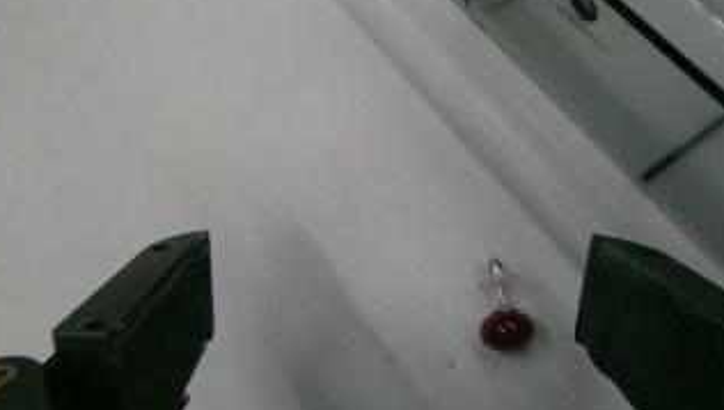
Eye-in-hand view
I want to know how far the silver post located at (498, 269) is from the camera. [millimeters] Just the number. 115
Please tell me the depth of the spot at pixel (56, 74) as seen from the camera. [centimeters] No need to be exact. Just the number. 15
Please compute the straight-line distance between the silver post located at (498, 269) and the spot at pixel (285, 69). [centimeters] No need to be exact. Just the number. 8
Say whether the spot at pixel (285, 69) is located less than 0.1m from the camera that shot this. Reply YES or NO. NO
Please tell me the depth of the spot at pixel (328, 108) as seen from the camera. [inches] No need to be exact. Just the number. 5
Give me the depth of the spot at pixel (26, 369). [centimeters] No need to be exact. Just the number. 6
